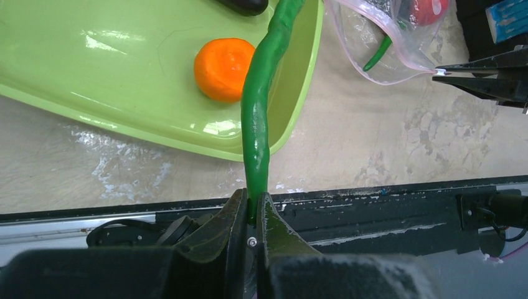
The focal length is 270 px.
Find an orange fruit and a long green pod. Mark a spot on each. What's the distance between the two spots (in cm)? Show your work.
Orange fruit: at (222, 60), depth ≈ 30.5 cm
Long green pod: at (255, 118), depth ≈ 15.9 cm
Offset across the image ≈ 9.4 cm
Depth offset = 30.5 - 15.9 = 14.6 cm
Straight-line distance = √(offset across the image² + depth offset²) = √(9.4² + 14.6²) = 17.4 cm
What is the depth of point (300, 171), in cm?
40.2
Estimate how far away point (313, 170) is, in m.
0.410
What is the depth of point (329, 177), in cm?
42.0
